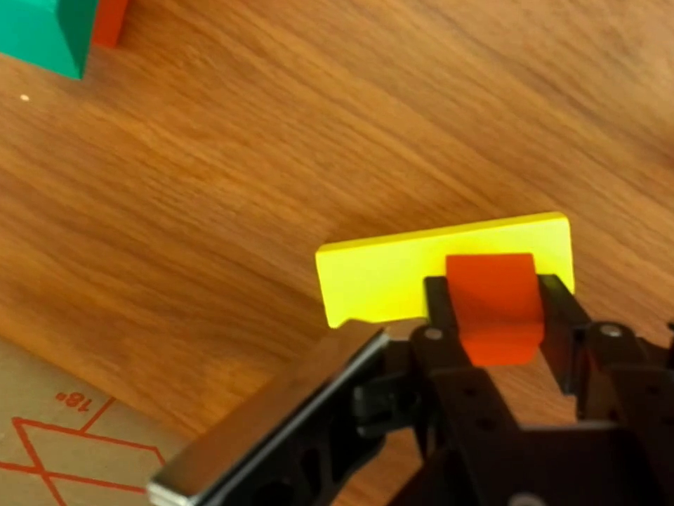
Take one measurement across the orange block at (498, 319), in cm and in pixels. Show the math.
Real size ≈ 3.6 cm
Edge pixels: (488, 254), (506, 364)
Apparent size = √((506 − 488)² + (364 − 254)²) = 111 px
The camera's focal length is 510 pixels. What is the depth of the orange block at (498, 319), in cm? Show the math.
Depth = focal length × real size / apparent size = 510 × 3.6 / 111 = 16.5 cm
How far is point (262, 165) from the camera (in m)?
0.196
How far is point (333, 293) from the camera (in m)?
0.190
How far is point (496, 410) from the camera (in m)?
0.092
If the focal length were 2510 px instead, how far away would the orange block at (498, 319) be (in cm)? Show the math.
Depth = focal length × real size / apparent size = 2510 × 3.6 / 111 = 81.4 cm
